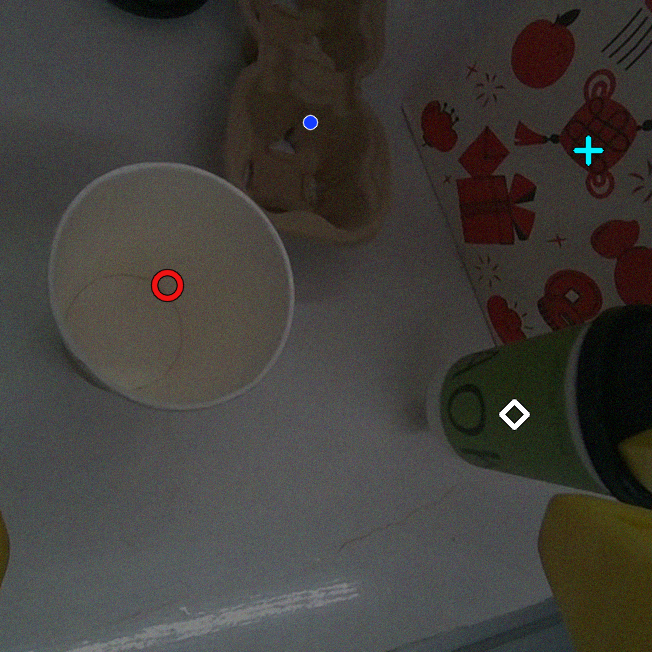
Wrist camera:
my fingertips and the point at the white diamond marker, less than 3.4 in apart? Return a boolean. False
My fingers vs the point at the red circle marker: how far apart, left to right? Left 2.1 in.
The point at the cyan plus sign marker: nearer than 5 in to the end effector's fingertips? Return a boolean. False
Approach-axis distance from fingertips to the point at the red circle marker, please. ~7.6 in.
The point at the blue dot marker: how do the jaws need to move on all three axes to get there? Right 1.0 in, up 1.7 in and forward 11.0 in.
